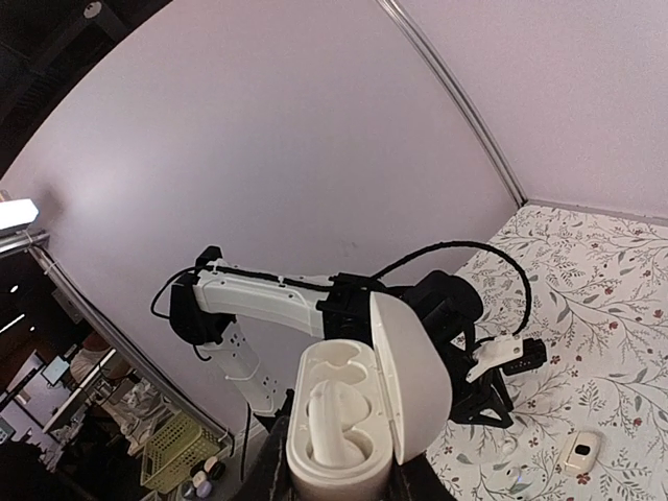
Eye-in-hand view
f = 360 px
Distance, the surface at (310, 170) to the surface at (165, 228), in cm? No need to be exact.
35
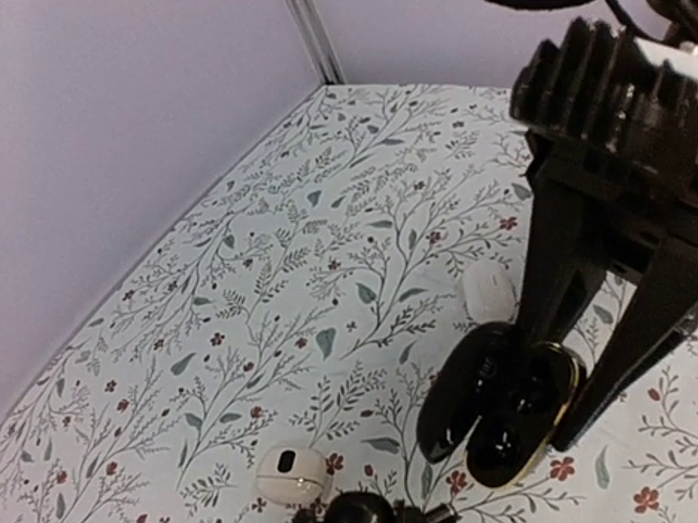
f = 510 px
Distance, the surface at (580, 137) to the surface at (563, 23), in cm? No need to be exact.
63
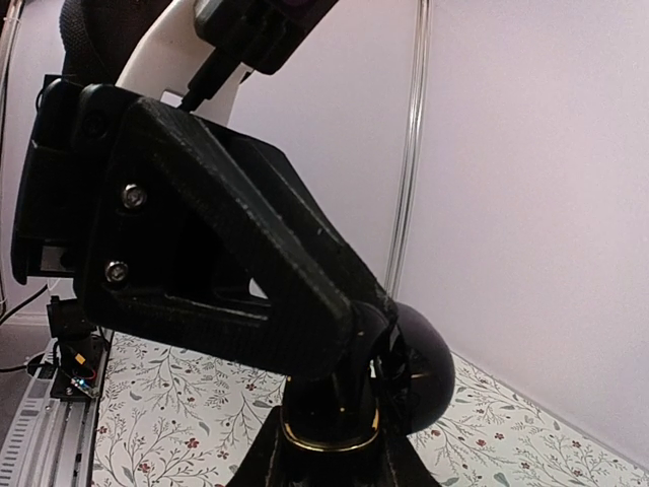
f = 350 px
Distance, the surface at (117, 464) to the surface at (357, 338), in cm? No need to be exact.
43
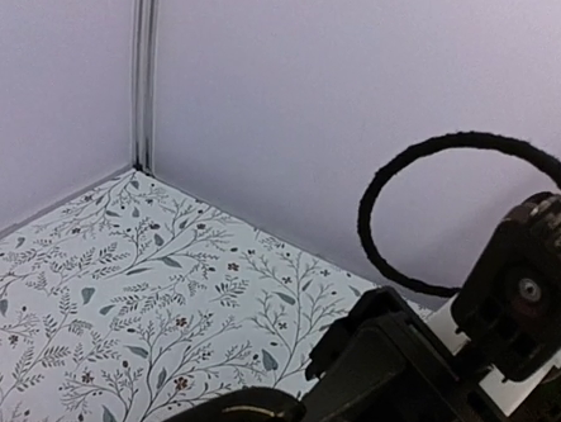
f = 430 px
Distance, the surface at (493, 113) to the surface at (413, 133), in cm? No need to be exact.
12
